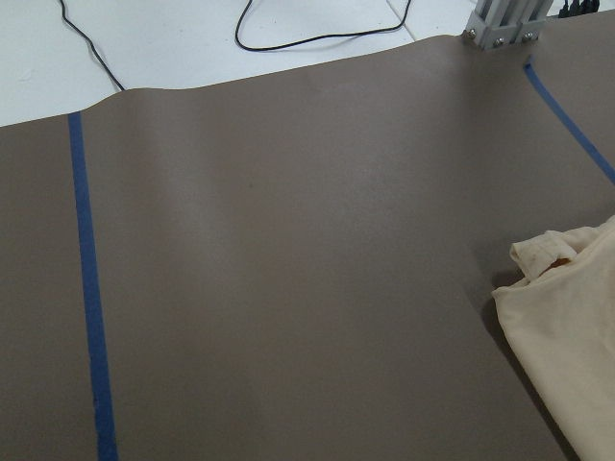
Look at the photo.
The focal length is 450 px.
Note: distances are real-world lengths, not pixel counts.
- I want to know how far the point at (73, 308) is from the point at (218, 344). Answer in a sentence.
- My estimate is 9.6 cm.
- What's the camera depth reading for the point at (235, 74)? Answer in a sentence.
- The point at (235, 74) sits about 55.9 cm away.
- The point at (207, 79) — depth? Tell me briefly.
- Depth: 55.1 cm.
- Length of the straight line joining the point at (172, 280) and the point at (207, 79)? Answer in a sentence.
- It comes to 34.0 cm.
- Looking at this photo, what's the depth of the point at (24, 224)? Tell me briefly.
- 31.4 cm, roughly.
- The point at (172, 280) is how far from the camera? Answer in a sentence.
- It's 29.5 cm away.
- What distance separates the point at (235, 74) from the point at (24, 224)? Tell me briefly.
- roughly 33.0 cm
